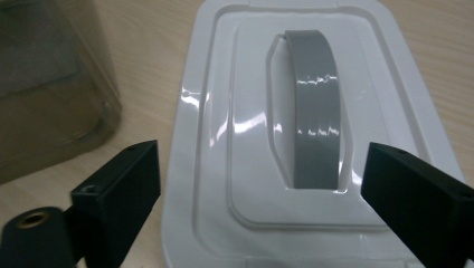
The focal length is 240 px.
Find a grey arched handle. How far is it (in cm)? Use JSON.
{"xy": [318, 103], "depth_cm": 13.7}
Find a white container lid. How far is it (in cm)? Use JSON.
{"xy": [244, 221], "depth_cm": 14.0}
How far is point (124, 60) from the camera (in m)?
0.198
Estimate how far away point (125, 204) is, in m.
0.069
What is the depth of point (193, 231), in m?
0.136
